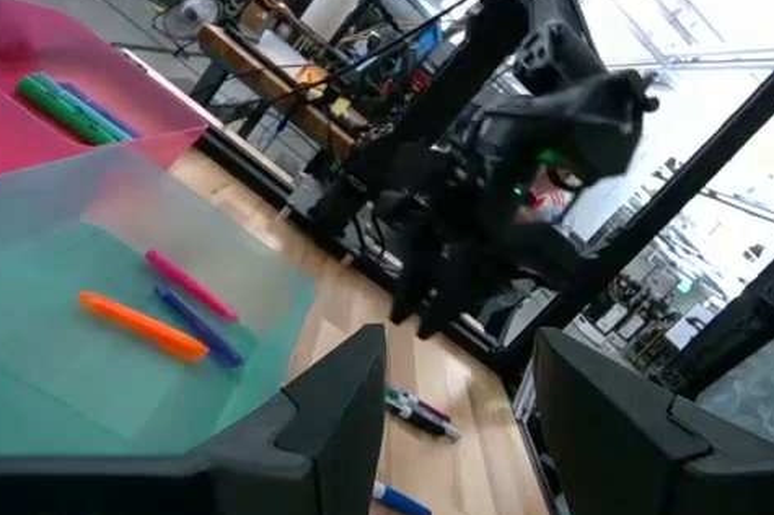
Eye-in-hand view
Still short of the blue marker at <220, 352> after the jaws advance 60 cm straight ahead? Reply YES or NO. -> NO.
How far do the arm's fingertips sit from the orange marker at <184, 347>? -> Close to 31.2 cm.
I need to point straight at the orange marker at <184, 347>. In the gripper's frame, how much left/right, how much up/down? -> The gripper should go 17.6 cm to the left and 12.4 cm down.
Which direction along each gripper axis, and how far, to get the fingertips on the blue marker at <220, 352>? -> The TCP reaches the blue marker at <220, 352> after a tool-frame translation of 16.2 cm to the left, 14.2 cm down and 25.1 cm forward.
